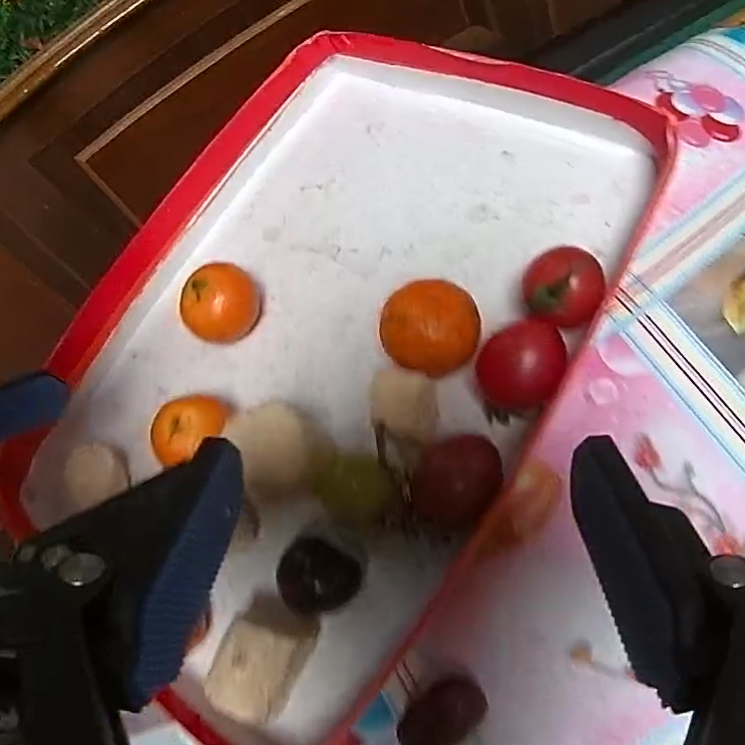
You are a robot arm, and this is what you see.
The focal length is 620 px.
Input: Which direction, left or right as seen in the image, should the red tomato @ x=563, y=286 be nudged to get it farther from the green fruit @ x=357, y=489?
Output: right
Input: If you stood facing the lens, would the green fruit @ x=357, y=489 be on your right compared to the red tomato @ x=563, y=286?
Output: yes
Input: If the robot collected items in top-down order as shown in the photo, which of the red tomato @ x=563, y=286 or the green fruit @ x=357, y=489 would be collected later?
Output: the green fruit
